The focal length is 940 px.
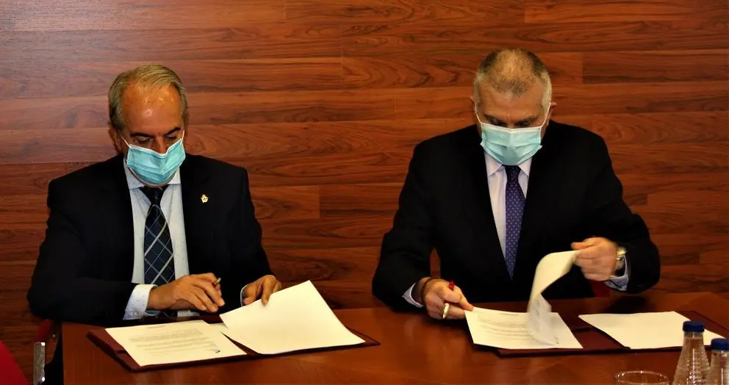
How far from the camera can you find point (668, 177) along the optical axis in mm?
4664

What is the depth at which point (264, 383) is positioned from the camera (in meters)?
2.28

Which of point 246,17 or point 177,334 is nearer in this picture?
point 177,334

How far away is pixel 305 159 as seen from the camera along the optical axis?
14.5ft

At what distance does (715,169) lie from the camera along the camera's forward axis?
468cm

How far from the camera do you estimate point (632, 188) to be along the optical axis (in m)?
4.64

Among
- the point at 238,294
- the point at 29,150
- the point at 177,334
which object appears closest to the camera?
the point at 177,334

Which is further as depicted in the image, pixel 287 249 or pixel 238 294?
pixel 287 249

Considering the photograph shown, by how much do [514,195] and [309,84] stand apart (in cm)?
139

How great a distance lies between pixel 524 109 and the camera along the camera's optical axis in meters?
3.22

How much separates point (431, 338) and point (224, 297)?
88cm

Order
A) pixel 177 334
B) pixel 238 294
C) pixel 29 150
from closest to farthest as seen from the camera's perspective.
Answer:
pixel 177 334 → pixel 238 294 → pixel 29 150

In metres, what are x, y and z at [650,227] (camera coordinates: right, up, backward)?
(1.42, -0.17, -4.69)

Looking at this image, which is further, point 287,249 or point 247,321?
point 287,249

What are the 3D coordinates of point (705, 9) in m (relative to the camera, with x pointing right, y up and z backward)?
(1.65, 0.89, -4.58)

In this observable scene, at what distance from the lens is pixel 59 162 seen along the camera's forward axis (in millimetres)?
4242

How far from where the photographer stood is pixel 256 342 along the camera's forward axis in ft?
8.38

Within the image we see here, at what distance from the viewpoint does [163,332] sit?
262cm

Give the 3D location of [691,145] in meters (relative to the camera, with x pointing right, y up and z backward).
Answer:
(1.61, 0.23, -4.65)

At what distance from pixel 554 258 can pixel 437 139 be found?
0.93m

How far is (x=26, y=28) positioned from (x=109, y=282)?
1.71 meters

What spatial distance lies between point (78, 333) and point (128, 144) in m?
0.80

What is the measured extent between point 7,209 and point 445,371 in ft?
8.66
